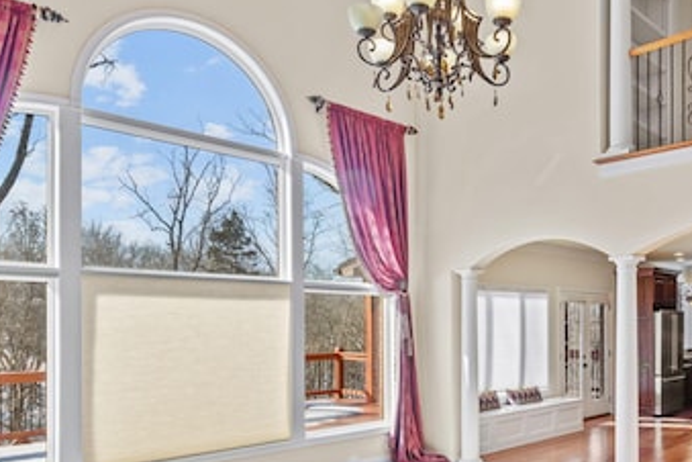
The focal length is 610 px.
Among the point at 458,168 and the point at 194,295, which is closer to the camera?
the point at 194,295

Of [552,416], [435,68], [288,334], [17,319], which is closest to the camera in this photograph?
[435,68]

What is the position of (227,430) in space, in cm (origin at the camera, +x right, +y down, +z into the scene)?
(-102, 178, 553)

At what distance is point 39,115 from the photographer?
16.6ft

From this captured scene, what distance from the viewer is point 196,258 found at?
5.63 metres

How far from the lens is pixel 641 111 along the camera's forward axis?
6.18 metres

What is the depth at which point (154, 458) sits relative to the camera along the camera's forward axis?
16.9 ft

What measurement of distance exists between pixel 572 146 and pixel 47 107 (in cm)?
427

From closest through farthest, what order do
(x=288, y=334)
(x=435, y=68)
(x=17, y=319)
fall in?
(x=435, y=68) < (x=17, y=319) < (x=288, y=334)

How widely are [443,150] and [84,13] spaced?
11.5ft

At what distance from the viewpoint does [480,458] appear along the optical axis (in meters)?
6.56

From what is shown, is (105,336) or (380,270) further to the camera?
(380,270)

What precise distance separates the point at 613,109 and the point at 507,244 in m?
1.65

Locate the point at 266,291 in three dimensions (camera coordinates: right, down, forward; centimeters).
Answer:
(-71, 58, 590)

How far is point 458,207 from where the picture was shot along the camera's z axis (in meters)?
6.62

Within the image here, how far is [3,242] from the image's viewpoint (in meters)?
4.86

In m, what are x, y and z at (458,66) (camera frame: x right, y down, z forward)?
(0.69, -0.97, 3.69)

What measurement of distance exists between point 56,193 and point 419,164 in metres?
3.64

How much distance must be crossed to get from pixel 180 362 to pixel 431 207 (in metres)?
3.15

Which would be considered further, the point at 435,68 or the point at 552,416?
the point at 552,416

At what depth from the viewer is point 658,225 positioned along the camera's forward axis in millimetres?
4787

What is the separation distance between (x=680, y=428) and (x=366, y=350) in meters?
5.02

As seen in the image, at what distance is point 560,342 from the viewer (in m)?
8.41
